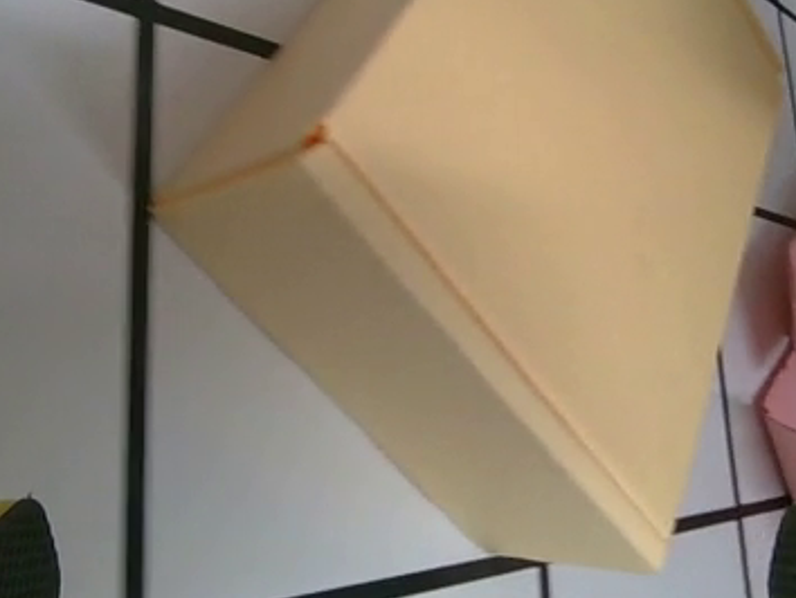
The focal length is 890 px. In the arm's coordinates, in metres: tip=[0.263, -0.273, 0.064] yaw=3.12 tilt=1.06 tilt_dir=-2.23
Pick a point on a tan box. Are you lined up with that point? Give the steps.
Tan box: at (477, 198)
Where the gripper would land if lowered straight down: (130, 533)
Gap right in the image ≈ 0.031 m
Gap up in the image ≈ 0.051 m
Image right, in the arm's axes = (cos(yaw), sin(yaw)) = (cos(3.12), sin(3.12)) = (-1.000, 0.022)
Image up, in the arm's axes = (-sin(yaw), cos(yaw)) = (-0.022, -1.000)
Move = gap right × image right + gap up × image up = 0.031 × (-1.000, 0.022) + 0.051 × (-0.022, -1.000) = (-0.032, -0.050) m
Goal = tip + move = (0.263, -0.273) + (-0.032, -0.050) = (0.231, -0.323) m
Distance to move = √((-0.032)² + (-0.050)²) = 0.059 m
Lined up (within 0.02 m)? 0.059 ≥ 0.02, so no
